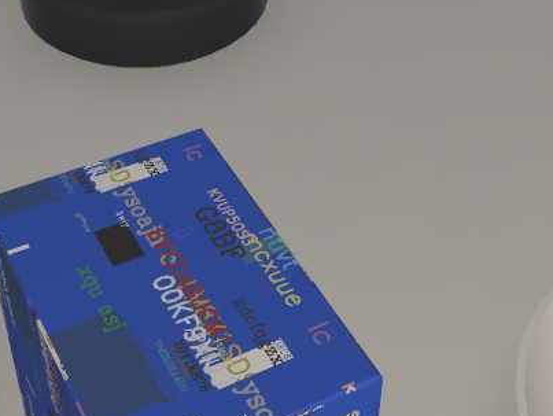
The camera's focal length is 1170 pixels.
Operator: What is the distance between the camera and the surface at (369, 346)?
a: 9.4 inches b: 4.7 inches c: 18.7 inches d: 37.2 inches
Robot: c
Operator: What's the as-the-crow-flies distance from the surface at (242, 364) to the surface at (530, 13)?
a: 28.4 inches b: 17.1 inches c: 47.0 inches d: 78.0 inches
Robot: b
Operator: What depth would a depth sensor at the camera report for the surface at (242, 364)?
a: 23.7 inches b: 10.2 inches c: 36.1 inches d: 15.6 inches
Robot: b
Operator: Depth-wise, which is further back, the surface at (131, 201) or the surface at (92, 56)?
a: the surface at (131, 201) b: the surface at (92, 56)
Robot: b
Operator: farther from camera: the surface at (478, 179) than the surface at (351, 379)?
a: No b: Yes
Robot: b
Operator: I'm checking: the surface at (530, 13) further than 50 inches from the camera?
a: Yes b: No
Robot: b
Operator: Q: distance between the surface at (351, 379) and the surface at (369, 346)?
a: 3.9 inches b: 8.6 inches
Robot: b
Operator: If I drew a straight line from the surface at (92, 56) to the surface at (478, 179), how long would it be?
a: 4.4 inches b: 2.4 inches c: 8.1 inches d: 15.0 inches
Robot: c
